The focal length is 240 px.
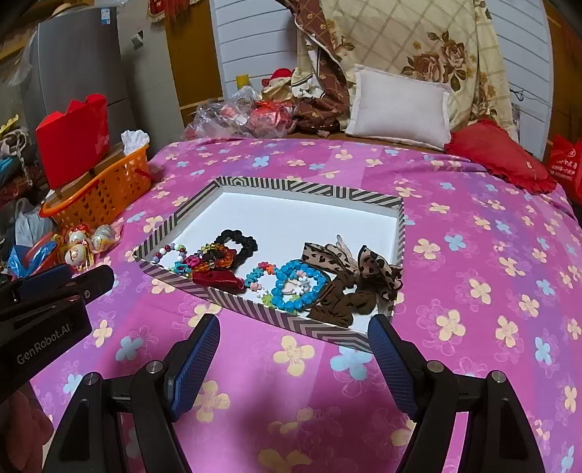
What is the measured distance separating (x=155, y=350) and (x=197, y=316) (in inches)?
2.45

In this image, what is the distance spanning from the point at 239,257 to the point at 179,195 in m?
0.293

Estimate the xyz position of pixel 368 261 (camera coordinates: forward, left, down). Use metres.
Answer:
(0.196, -0.066, 0.021)

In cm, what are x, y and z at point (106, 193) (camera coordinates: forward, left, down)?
(41.7, 41.2, -10.7)

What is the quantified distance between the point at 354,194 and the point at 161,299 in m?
0.305

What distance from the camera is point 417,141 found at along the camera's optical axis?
0.733 meters

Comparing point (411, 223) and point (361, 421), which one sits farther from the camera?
point (411, 223)

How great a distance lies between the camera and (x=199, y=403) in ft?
0.536

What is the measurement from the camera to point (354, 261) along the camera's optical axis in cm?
25.6

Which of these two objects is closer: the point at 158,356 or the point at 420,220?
the point at 158,356

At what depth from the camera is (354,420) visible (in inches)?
5.69

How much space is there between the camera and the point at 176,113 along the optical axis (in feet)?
4.091

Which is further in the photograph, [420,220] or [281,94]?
[281,94]

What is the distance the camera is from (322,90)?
832 millimetres

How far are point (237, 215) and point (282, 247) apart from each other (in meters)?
0.114

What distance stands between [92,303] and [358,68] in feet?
3.785

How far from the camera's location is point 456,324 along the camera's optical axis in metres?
0.197

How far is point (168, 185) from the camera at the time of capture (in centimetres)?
54.1

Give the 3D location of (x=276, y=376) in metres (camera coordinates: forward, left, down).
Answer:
(0.184, 0.013, 0.121)

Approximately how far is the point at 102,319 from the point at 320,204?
373 mm

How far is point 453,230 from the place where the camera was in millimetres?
316

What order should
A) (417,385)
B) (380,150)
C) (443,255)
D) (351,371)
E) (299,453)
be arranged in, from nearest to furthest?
1. (417,385)
2. (299,453)
3. (351,371)
4. (443,255)
5. (380,150)

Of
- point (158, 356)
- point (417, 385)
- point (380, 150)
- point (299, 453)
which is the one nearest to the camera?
point (417, 385)
